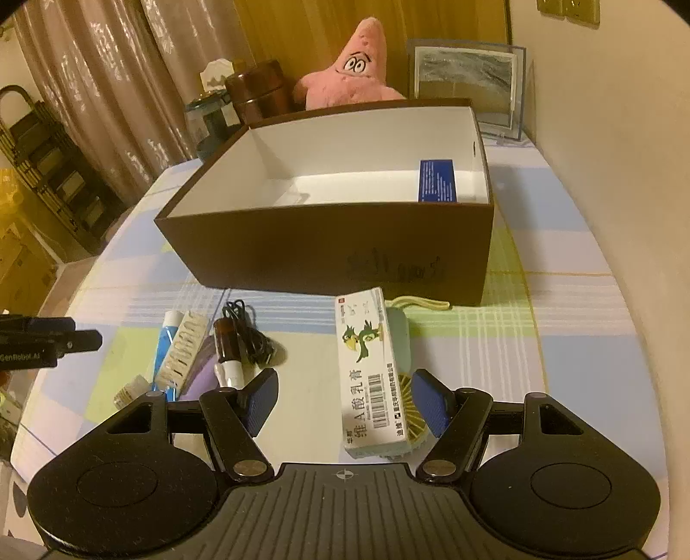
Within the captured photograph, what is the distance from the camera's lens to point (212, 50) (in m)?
1.091

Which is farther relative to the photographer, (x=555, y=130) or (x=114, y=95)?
(x=114, y=95)

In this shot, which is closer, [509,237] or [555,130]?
[509,237]

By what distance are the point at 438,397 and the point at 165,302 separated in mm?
415

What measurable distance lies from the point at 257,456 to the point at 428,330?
250mm

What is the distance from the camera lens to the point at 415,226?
236 millimetres

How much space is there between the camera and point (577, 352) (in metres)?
0.238

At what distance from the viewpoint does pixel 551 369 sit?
0.237 metres

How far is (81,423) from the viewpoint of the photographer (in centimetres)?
30.3

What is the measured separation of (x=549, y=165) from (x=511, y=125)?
95 mm

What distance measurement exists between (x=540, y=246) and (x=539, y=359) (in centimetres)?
14.6

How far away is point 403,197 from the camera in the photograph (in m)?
0.419

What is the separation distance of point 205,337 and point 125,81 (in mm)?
1820

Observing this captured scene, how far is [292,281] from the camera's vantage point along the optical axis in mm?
340

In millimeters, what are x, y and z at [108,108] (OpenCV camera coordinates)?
(-1388, -1118, 1263)

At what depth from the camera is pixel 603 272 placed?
0.277 metres

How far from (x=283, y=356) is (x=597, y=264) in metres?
0.362

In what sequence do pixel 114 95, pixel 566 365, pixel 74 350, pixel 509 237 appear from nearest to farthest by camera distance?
pixel 74 350 → pixel 566 365 → pixel 509 237 → pixel 114 95

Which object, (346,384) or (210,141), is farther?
(210,141)

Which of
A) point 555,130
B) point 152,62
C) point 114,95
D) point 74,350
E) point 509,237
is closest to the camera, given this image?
point 74,350

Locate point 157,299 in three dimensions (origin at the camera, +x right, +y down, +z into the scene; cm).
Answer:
(-27.0, 0.0, 41.2)

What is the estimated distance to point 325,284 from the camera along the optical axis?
32.8 cm

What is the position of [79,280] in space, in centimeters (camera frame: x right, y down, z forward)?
(-114.8, -8.2, 105.5)
